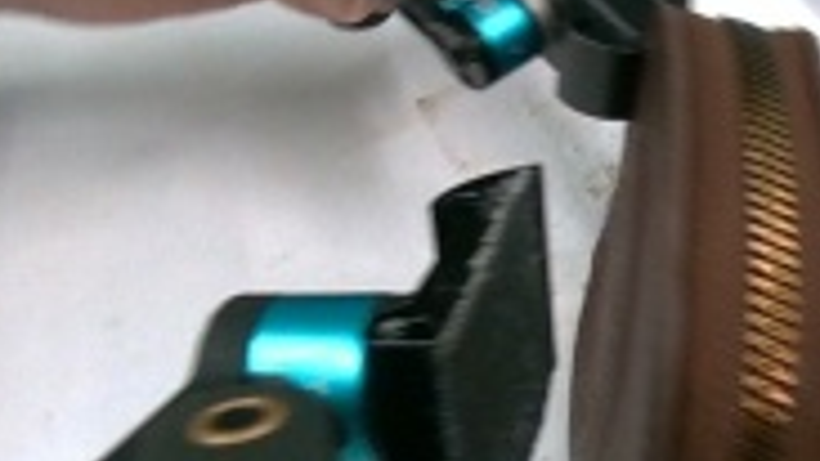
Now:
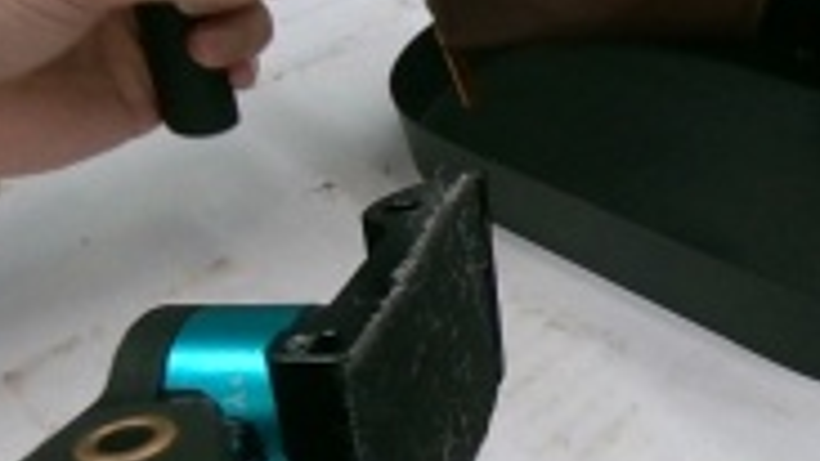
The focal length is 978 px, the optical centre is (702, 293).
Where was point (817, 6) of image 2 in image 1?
out of view
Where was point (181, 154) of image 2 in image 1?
out of view
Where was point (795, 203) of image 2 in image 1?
out of view
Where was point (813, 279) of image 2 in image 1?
out of view
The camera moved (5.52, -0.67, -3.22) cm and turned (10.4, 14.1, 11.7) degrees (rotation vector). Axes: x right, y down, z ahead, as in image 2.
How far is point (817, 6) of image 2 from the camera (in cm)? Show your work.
In image 1: out of view, so can't triangulate
Depth by eye ≈ 38.4 cm
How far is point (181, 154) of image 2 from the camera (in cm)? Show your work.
In image 1: out of view, so can't triangulate
Depth by eye ≈ 39.8 cm
